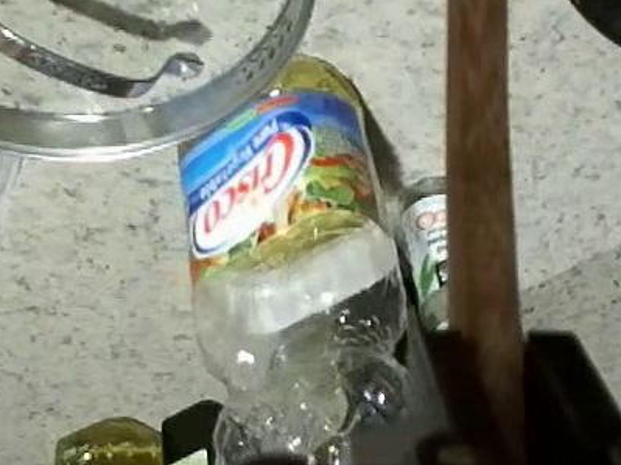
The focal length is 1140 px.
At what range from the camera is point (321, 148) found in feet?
1.835

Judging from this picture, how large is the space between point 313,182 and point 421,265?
149 mm

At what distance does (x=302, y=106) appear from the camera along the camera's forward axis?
576 millimetres

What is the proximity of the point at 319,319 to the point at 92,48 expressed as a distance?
180 millimetres

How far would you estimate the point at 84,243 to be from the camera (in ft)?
2.319

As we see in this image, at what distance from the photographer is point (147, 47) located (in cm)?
58.1

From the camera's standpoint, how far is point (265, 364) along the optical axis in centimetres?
53.0

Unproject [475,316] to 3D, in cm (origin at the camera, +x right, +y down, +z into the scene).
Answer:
(2.4, 1.2, 16.4)

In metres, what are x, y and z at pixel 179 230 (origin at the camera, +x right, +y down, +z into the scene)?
(-0.081, -0.001, 0.707)

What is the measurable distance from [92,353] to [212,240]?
0.280 metres

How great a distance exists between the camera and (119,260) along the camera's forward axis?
0.722 meters

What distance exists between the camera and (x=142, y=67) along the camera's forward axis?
1.933ft

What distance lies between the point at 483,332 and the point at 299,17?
406 millimetres

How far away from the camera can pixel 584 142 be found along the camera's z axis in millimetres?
685

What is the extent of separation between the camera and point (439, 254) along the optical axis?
664 mm

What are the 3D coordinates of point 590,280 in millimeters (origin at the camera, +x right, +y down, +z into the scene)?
(191, 33, 783)

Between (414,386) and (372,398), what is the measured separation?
13.79 inches
